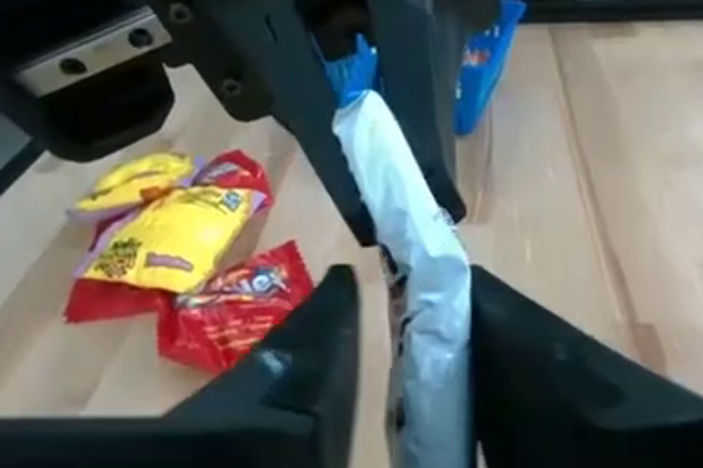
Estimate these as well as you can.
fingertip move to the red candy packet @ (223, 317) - 7.4cm left, then 8.8cm down, then 13.3cm forward
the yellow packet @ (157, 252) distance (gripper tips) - 21.1cm
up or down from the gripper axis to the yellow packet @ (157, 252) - down
